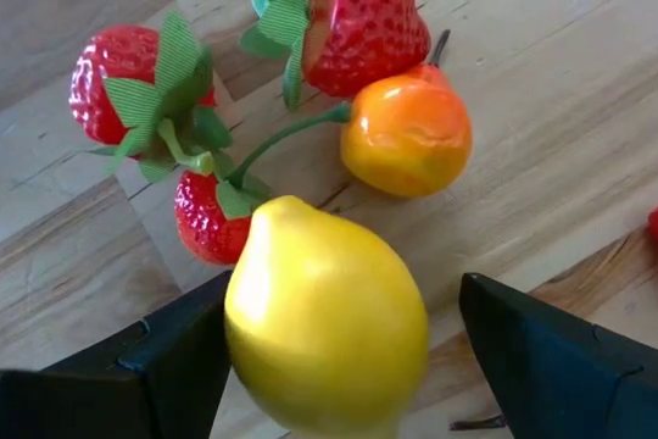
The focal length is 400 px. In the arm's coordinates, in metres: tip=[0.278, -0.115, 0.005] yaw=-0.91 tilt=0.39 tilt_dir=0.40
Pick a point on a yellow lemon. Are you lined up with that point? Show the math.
Yellow lemon: at (327, 320)
Where the gripper would land: (349, 291)
Error right in the image: about -0.011 m
Error up in the image: about 0.000 m
Image right, in the arm's axes = (cos(yaw), sin(yaw)) = (cos(-0.91), sin(-0.91)) = (0.614, -0.790)
Image up, in the arm's axes = (-sin(yaw), cos(yaw)) = (0.790, 0.614)
Move = error right * image right + error up * image up = -0.011 * (0.614, -0.790) + 0.000 * (0.790, 0.614) = (-0.007, 0.009) m
Goal = tip + move = (0.278, -0.115) + (-0.007, 0.009) = (0.271, -0.106) m
Distance to move = sqrt((-0.007)^2 + 0.009^2) = 0.011 m
Lined up (within 0.02 m)? 0.011 < 0.02, so yes
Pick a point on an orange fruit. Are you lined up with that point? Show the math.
Orange fruit: at (405, 132)
Where the gripper would land: (349, 291)
Error right in the image: about 0.006 m
Error up in the image: about 0.037 m
Image right, in the arm's axes = (cos(yaw), sin(yaw)) = (cos(-0.91), sin(-0.91)) = (0.614, -0.790)
Image up, in the arm's axes = (-sin(yaw), cos(yaw)) = (0.790, 0.614)
Move = error right * image right + error up * image up = 0.006 * (0.614, -0.790) + 0.037 * (0.790, 0.614) = (0.033, 0.018) m
Goal = tip + move = (0.278, -0.115) + (0.033, 0.018) = (0.311, -0.097) m
Distance to move = sqrt(0.033^2 + 0.018^2) = 0.038 m
Lined up (within 0.02 m)? 0.038 >= 0.02, so no
